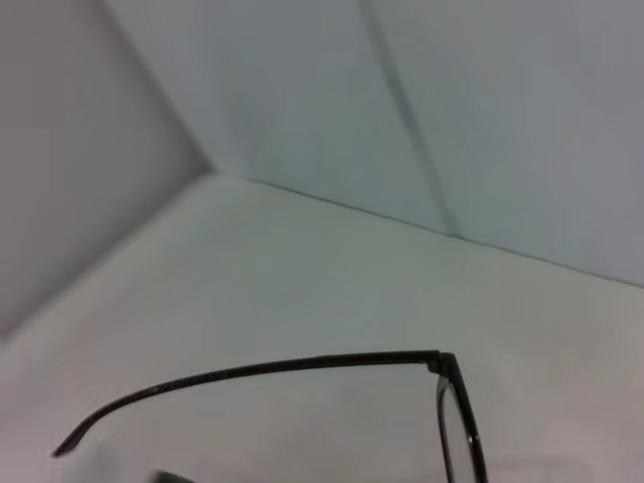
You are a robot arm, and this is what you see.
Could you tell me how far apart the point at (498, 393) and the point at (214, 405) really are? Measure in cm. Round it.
23 cm

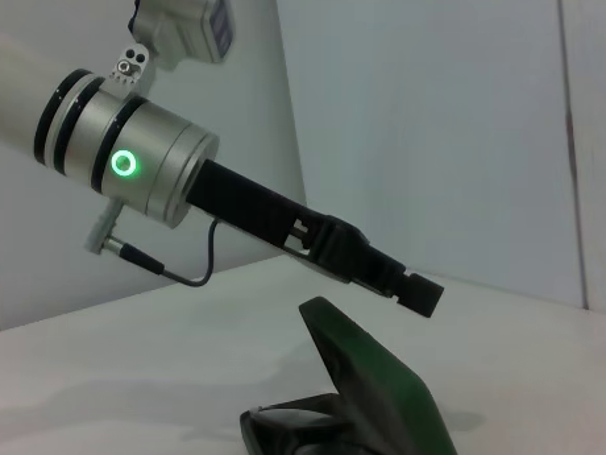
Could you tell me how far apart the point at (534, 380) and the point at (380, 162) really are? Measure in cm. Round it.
34 cm

